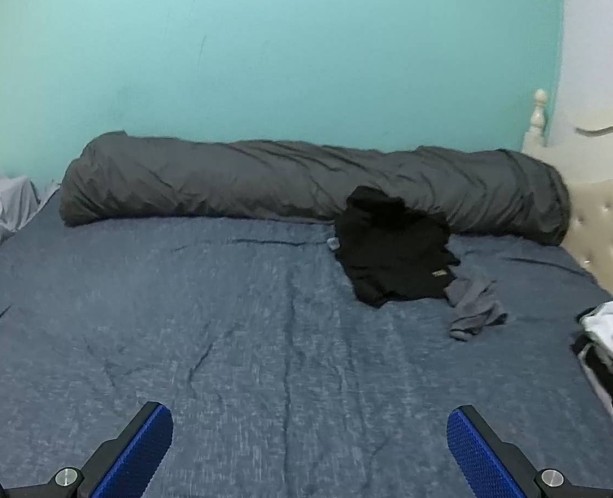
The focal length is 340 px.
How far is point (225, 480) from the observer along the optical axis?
33.3 centimetres

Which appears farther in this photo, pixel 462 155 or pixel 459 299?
pixel 462 155

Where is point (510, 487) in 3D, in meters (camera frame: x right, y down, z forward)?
(0.051, 0.056, 0.055)

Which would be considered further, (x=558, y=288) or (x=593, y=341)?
(x=558, y=288)

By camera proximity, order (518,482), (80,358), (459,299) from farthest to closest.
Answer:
(459,299), (80,358), (518,482)

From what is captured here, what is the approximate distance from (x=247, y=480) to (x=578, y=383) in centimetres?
65.3

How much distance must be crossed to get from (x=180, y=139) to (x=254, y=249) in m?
0.559

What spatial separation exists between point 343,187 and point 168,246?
0.522m

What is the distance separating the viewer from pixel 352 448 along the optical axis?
1.273 feet

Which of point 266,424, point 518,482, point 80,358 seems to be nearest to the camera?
point 518,482

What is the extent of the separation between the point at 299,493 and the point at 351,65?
1222 mm

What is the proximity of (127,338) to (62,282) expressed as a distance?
30.8 centimetres

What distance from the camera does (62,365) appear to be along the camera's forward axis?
1.468ft

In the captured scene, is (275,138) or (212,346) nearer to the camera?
(212,346)

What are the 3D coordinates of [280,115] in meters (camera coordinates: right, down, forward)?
(-0.092, -0.484, 1.146)

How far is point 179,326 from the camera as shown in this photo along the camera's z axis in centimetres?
57.0

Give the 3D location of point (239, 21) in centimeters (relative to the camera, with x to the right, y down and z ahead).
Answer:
(-23.1, -81.8, 97.5)

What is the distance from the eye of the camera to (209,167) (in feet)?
3.158

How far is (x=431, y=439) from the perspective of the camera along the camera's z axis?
403mm

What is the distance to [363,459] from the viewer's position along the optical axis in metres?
0.373

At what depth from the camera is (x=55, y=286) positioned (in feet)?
2.100

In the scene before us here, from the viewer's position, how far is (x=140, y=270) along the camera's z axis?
718 millimetres

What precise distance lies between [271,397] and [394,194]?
727mm
